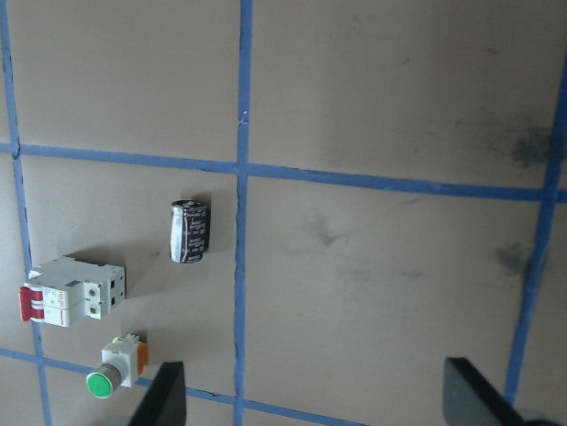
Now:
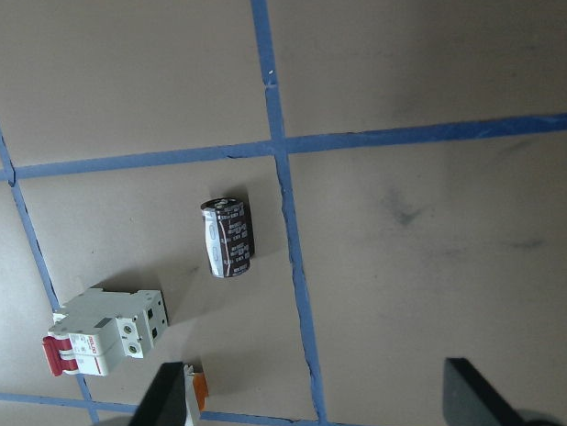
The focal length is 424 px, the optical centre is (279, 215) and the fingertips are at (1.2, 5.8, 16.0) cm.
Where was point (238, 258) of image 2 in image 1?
[193, 249]
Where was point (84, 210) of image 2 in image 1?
[73, 190]
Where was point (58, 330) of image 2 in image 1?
[34, 283]
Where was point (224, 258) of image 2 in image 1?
[182, 247]
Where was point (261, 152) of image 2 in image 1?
[227, 170]
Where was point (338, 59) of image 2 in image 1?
[295, 113]
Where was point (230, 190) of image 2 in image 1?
[198, 195]
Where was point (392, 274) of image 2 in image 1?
[311, 282]
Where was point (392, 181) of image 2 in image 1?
[321, 210]
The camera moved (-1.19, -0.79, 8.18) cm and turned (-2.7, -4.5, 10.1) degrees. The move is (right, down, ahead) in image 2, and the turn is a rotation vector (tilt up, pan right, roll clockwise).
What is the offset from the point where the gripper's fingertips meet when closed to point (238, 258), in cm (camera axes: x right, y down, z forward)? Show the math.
Same point in image 1: (193, 249)
Lens distortion: small
With the camera's turn undone = (193, 249) rotated by (2.7, 4.5, -10.1) degrees = (233, 240)
Shift in y = 240 - 258 = -18 px
Pixels from centre = 240 - 215 = 25 px
Depth = (focal length × move down - pixels from centre × move ahead) / shift = (424 × (-0.79) - 25 × 8.18) / (-18) = (-334.96 - 204.5) / (-18) = -539.46 / (-18) = 30.0 cm
Right of the camera = (x - centre x) × depth / focal length = (238 - 279) × 30.0 / 424 = -2.9 cm
Down from the camera = (y - centre y) × depth / focal length = (258 - 215) × 30.0 / 424 = 3.0 cm
From the fingertips = (right, down, depth) - fingertips = (-2.9, 3.0, 30.0) - (1.2, 5.8, 16.0) = (-4.1, -2.8, 14.0) cm
Between the fingers? no
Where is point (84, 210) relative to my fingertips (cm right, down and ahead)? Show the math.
Same point in image 1: (73, 190)
Lens distortion: small
With the camera's turn undone = (73, 190) rotated by (2.7, 4.5, -10.1) degrees = (109, 204)
Shift in x = 109 - 84 = 25 px
Pixels from centre = 109 - 279 = -170 px
Depth = (focal length × move right - pixels from centre × move ahead) / shift = (424 × (-1.19) - (-170) × 8.18) / 25 = (-504.56 - (-1390.6)) / 25 = 886.04 / 25 = 35.4 cm
Right of the camera = (x - centre x) × depth / focal length = (84 - 279) × 35.4 / 424 = -16.3 cm
Down from the camera = (y - centre y) × depth / focal length = (210 - 215) × 35.4 / 424 = -0.4 cm
From the fingertips = (right, down, depth) - fingertips = (-16.3, -0.4, 35.4) - (1.2, 5.8, 16.0) = (-17.5, -6.2, 19.4) cm
Between the fingers? no
